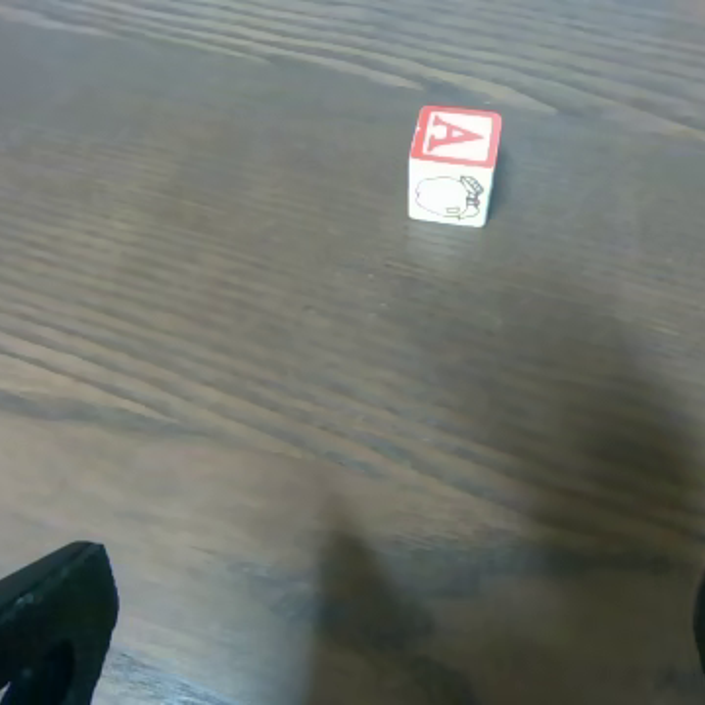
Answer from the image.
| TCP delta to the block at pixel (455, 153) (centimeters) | 2.0 right, 3.7 up, 16.2 forward |
